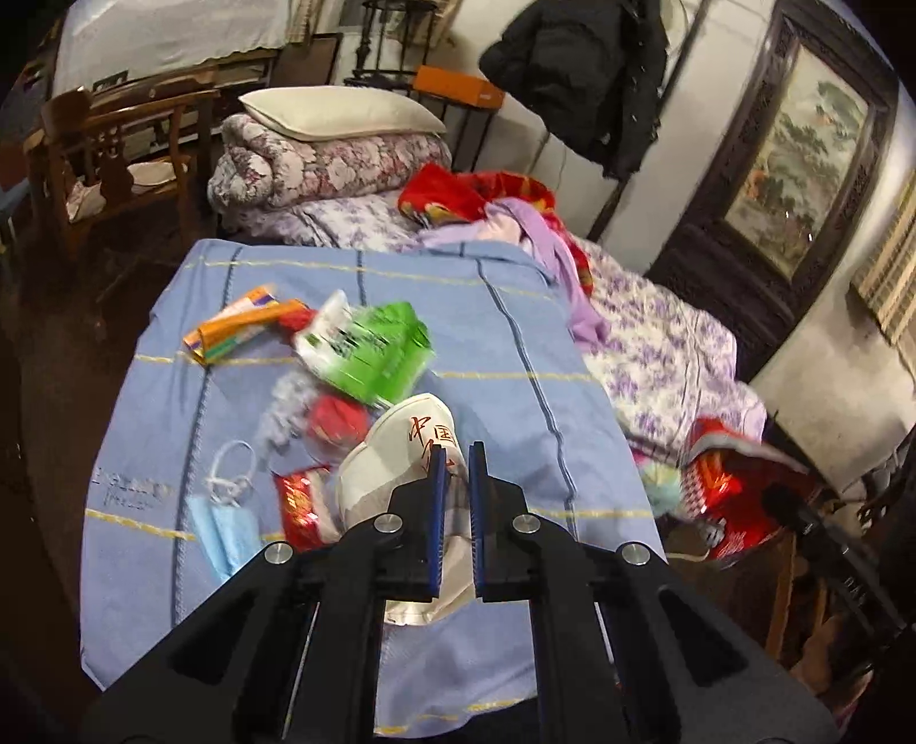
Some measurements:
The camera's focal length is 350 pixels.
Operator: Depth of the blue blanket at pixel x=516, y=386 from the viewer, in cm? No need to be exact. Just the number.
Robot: 34
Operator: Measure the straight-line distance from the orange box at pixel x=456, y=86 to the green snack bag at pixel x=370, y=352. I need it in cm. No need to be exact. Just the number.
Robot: 138
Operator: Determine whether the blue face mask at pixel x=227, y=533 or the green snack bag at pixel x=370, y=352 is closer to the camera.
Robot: blue face mask
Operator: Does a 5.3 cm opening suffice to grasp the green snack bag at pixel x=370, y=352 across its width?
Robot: no
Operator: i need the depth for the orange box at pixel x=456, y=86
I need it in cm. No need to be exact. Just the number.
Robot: 107
